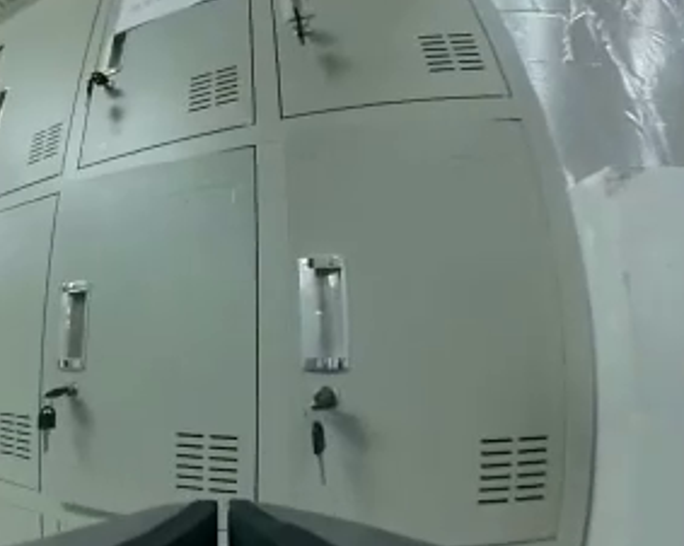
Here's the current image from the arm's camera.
> what depth is the point at (x=474, y=90) at
[millimetres] A rough figure will do.
414 mm
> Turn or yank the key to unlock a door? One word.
Turn
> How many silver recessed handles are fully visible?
Two
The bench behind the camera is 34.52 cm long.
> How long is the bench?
34.52 cm
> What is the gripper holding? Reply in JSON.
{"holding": null}
